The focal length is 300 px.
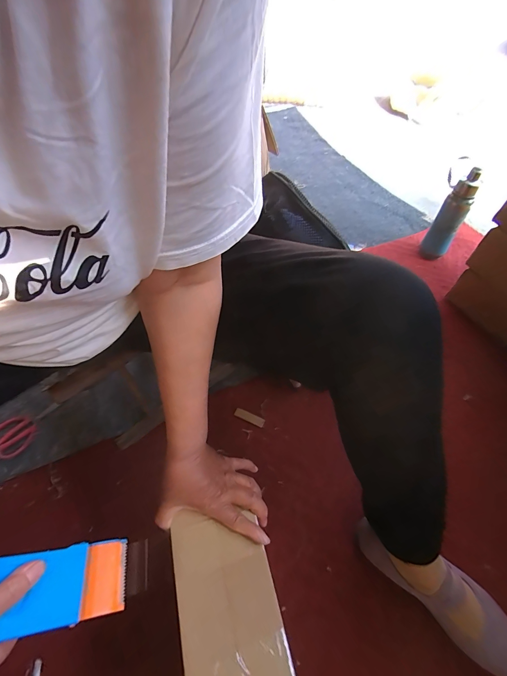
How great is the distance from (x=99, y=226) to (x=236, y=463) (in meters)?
0.346

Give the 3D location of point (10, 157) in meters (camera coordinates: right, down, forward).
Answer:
(-0.116, -0.086, 0.142)

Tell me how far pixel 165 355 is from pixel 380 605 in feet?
1.601

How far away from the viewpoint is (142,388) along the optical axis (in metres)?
0.637

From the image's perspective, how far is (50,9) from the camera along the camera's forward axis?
0.109 meters

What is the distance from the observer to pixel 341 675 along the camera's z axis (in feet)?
1.351

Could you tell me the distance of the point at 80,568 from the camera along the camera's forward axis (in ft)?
0.940

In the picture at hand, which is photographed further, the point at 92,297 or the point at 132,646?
the point at 132,646

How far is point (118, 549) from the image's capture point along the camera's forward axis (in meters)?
0.315

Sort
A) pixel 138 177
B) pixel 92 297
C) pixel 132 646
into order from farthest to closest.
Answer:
pixel 132 646
pixel 92 297
pixel 138 177

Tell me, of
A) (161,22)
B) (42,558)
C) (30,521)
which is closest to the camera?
(161,22)

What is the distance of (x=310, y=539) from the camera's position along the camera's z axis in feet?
1.674

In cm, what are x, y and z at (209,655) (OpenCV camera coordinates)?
(-4.3, 31.0, 29.0)

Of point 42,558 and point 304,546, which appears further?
point 304,546

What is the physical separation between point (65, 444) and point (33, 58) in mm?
653

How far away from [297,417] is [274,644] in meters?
0.348

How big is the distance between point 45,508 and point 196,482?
0.443 meters

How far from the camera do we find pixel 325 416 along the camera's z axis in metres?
0.596

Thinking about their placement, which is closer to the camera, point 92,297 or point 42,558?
point 92,297

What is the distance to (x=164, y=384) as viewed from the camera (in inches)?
12.63

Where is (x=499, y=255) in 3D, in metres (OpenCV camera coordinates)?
(0.546, -0.185, 0.661)

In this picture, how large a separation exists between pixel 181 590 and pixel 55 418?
18.70 inches

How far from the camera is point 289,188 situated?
0.479 meters
